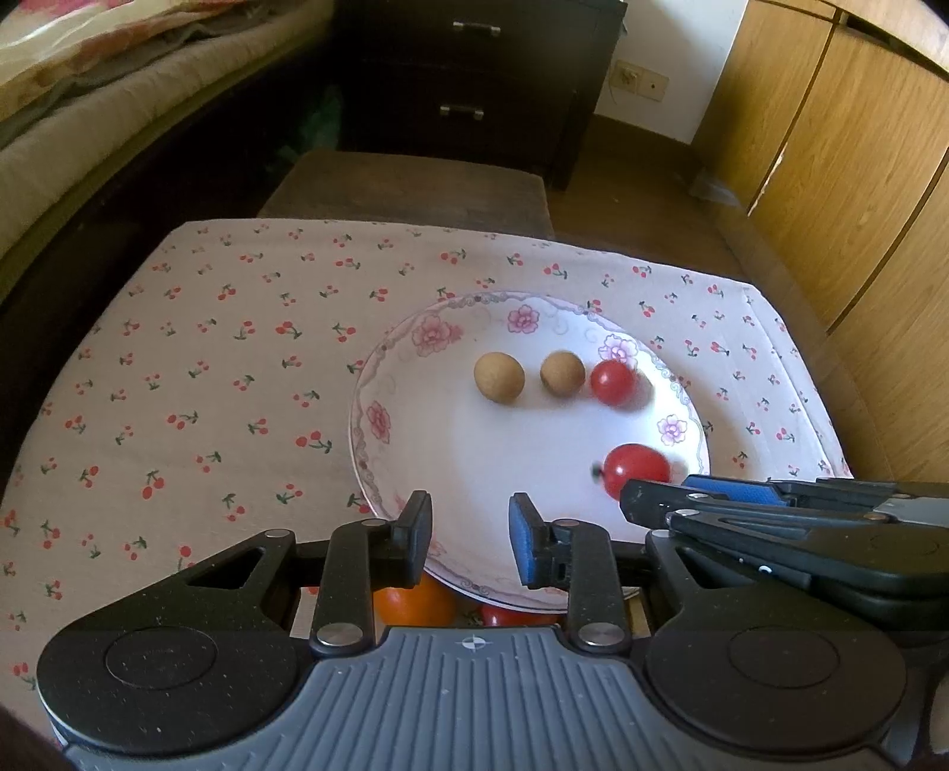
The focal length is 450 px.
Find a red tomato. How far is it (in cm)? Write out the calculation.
Position in the image: (611, 378)
Opposite edges: (602, 402), (621, 363)
Span in the image = √((621 - 602)² + (402 - 363)²) = 43 px
Real span ≈ 2.5 cm
Distance = focal length · real span / span in the image = 450 · 2.5 / 43 = 26.2 cm
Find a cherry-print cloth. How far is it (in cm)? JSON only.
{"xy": [193, 426], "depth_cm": 21.0}
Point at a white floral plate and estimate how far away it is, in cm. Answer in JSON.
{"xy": [423, 429], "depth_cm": 22.7}
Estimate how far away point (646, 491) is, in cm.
16.5
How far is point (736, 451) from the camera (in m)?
0.260
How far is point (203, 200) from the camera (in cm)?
39.6
